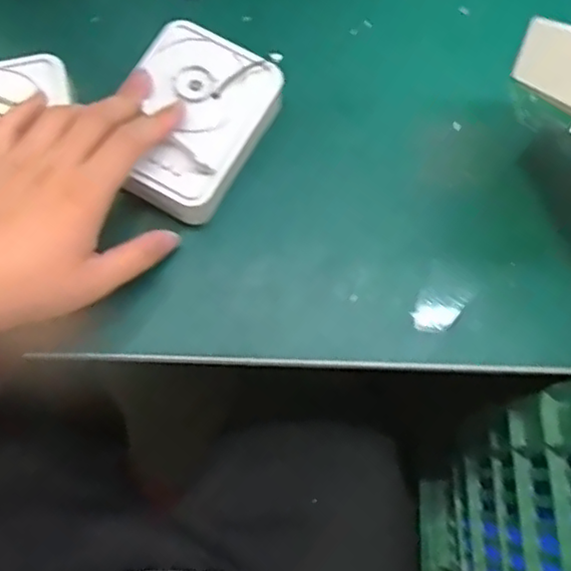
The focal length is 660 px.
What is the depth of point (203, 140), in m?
0.451
